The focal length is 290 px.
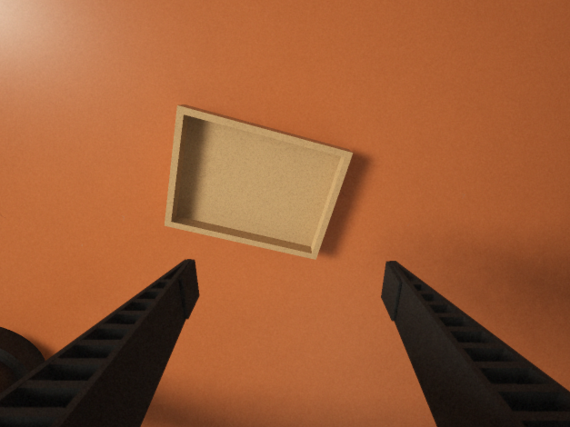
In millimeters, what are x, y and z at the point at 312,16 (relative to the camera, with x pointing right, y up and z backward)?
(17, 120, -175)

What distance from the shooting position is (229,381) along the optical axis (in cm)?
29.9

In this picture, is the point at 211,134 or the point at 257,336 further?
the point at 257,336

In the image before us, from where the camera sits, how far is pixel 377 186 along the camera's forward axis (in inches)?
8.51

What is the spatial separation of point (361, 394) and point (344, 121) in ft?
0.923

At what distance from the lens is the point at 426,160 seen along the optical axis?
0.208m

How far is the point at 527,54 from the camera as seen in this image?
0.181 meters

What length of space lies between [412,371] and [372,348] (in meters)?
0.055

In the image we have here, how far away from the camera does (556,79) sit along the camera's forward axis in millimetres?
187

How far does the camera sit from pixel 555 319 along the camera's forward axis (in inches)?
10.45

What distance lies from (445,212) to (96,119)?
0.263 meters

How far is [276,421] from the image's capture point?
1.061ft

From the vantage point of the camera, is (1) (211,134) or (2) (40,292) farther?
(2) (40,292)

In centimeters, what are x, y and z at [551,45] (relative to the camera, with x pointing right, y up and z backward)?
(16.8, 10.6, -17.9)

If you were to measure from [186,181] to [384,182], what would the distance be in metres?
0.146

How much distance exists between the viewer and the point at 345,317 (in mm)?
265
